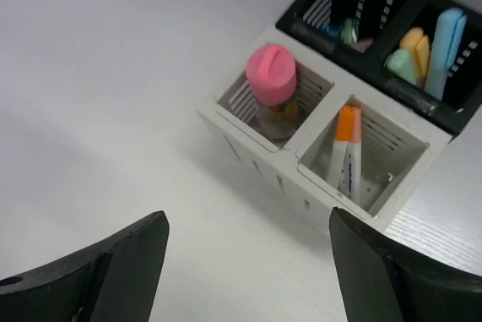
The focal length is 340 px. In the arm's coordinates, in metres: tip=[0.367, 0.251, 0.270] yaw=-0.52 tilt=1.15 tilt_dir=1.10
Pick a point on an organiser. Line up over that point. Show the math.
Organiser: at (408, 127)
Spot straight below the gripper: (281, 248)
Error right in the picture ≈ 0.111 m
Error up in the picture ≈ 0.083 m
Picture right, in the arm's axes = (cos(yaw), sin(yaw)) = (cos(-0.52), sin(-0.52)) = (0.868, -0.497)
Picture up, in the arm's axes = (-sin(yaw), cos(yaw)) = (0.497, 0.868)
Move = error right × picture right + error up × picture up = 0.111 × (0.868, -0.497) + 0.083 × (0.497, 0.868) = (0.138, 0.017) m
New position = tip + move = (0.367, 0.251) + (0.138, 0.017) = (0.505, 0.268) m
Distance to move = √(0.138² + 0.017²) = 0.139 m
Lined up already (within 0.02 m)? 0.139 ≥ 0.02, so no
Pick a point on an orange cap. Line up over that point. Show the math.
Orange cap: at (345, 121)
Spot straight below the gripper: (281, 248)
Error right in the picture ≈ 0.064 m
Error up in the picture ≈ 0.094 m
Picture right, in the arm's axes = (cos(yaw), sin(yaw)) = (cos(-0.52), sin(-0.52)) = (0.868, -0.497)
Picture up, in the arm's axes = (-sin(yaw), cos(yaw)) = (0.497, 0.868)
Move = error right × picture right + error up × picture up = 0.064 × (0.868, -0.497) + 0.094 × (0.497, 0.868) = (0.102, 0.050) m
New position = tip + move = (0.367, 0.251) + (0.102, 0.050) = (0.469, 0.301) m
Distance to move = √(0.102² + 0.050²) = 0.114 m
Lined up already (within 0.02 m)? 0.114 ≥ 0.02, so no
